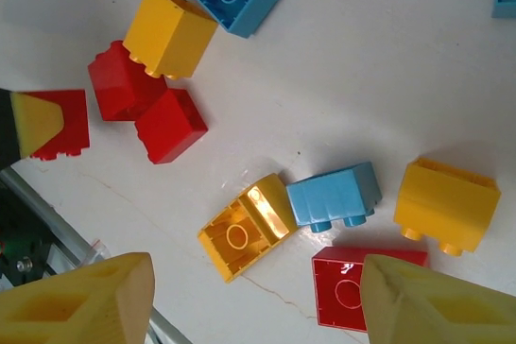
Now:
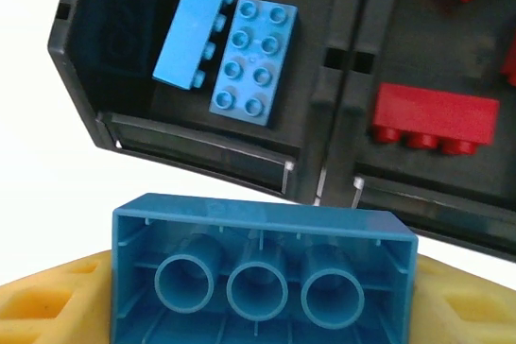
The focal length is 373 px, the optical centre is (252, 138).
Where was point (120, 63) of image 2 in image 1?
out of view
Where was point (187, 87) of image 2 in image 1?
out of view
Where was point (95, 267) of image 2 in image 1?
on the gripper
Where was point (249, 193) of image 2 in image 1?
out of view
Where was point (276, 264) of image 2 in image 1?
moved
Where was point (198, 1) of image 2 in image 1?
out of view
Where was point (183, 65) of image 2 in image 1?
out of view
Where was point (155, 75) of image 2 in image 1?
out of view
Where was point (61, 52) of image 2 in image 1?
out of view
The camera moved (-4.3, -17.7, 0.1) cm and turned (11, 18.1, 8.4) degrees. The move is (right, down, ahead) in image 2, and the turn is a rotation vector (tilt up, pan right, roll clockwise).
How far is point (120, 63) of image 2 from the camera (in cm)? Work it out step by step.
Same point in image 1: out of view, so can't triangulate
Depth: about 18.8 cm
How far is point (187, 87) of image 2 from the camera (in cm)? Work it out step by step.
Same point in image 1: out of view, so can't triangulate
Depth: about 19.0 cm
